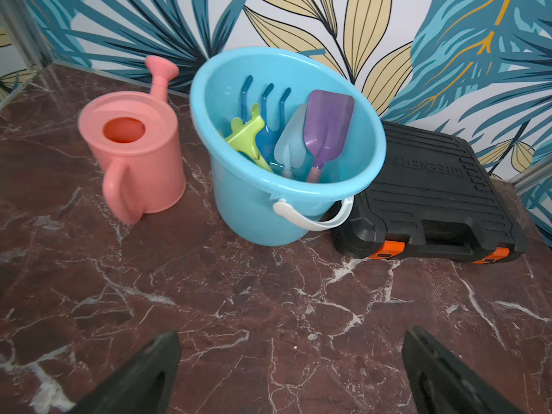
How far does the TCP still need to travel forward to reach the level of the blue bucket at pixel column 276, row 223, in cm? 17.8cm
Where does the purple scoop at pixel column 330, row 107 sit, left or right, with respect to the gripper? right
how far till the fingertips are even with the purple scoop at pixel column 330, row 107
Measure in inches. 11.5in
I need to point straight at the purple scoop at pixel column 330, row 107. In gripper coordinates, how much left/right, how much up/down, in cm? 5.6cm to the right, 5.2cm up
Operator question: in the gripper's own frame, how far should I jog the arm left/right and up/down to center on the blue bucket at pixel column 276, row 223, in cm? 1.7cm to the left, 6.0cm down
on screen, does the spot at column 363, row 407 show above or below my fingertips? below
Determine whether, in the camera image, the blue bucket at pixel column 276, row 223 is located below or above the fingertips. above
